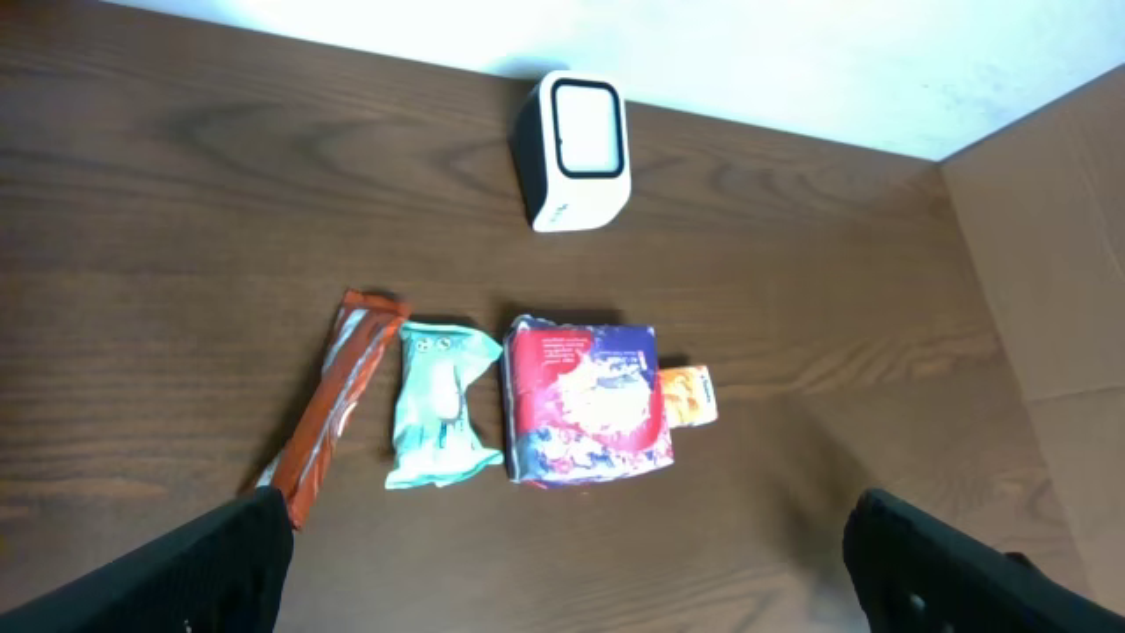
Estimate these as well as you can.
Let's figure out how wide the bar wrapper at (587,428) is. I need it in cm. Roughly is fine.
=> 12
How far is the bar wrapper at (587,428) from me, looking through this camera in cm? Roughly is fine.
=> 43
